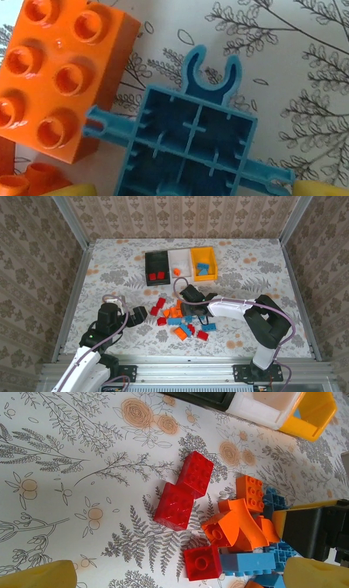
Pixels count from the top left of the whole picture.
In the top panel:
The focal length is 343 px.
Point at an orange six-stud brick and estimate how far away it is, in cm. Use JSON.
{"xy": [57, 72], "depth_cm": 9.8}
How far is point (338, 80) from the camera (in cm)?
11.2
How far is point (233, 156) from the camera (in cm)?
9.5
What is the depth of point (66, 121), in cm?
9.9
